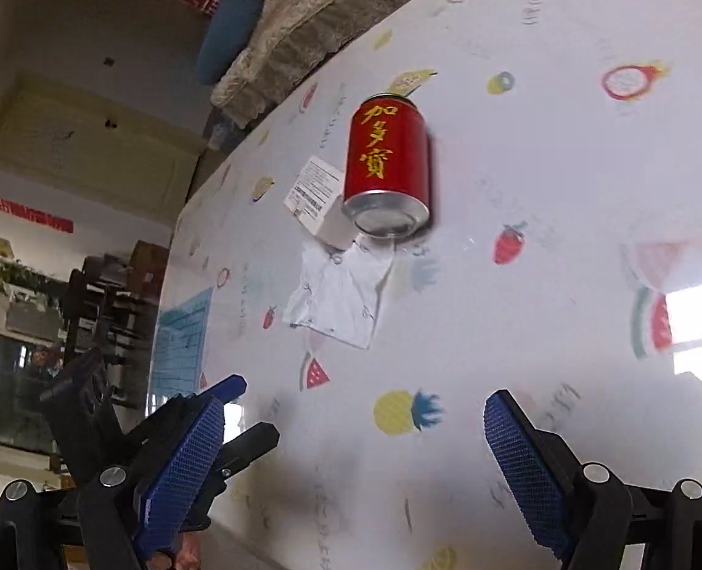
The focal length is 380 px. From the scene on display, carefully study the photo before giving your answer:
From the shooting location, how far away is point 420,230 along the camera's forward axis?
295 mm

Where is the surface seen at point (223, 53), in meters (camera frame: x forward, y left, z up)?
(1.221, 0.500, 0.914)

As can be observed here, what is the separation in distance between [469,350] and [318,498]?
0.627ft

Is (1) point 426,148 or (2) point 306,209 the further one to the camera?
(2) point 306,209

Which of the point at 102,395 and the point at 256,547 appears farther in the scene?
the point at 256,547

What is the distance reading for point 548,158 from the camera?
22.3 centimetres

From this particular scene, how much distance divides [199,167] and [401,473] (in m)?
3.332

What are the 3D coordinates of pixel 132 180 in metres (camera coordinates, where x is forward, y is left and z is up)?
(2.625, 1.778, 0.863)

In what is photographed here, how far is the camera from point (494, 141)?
0.261 meters

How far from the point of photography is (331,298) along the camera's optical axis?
1.165 feet

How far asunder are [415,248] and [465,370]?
107 mm

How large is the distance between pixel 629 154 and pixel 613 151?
0.012 meters

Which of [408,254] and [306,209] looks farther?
[306,209]

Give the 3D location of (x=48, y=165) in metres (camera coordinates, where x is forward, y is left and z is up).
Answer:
(2.108, 2.331, 0.951)

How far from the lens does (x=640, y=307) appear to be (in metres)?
0.157

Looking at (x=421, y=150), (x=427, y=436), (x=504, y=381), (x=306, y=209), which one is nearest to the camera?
(x=504, y=381)

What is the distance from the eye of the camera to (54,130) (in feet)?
7.005

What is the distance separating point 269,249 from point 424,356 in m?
0.286

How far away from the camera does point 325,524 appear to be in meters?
0.278

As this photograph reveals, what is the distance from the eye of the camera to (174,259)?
34.26 inches

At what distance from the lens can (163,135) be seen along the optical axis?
2810 mm

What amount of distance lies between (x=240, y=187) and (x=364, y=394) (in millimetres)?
485

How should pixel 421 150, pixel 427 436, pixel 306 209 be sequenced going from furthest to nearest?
pixel 306 209 → pixel 421 150 → pixel 427 436
